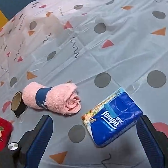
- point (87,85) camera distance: 25.8 cm.
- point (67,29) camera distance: 35.2 cm.
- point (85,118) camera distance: 19.7 cm.
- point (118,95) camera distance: 19.2 cm.
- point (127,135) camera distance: 18.2 cm.
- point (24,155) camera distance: 7.0 cm.
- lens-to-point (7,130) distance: 27.1 cm.
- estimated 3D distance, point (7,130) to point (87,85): 19.7 cm.
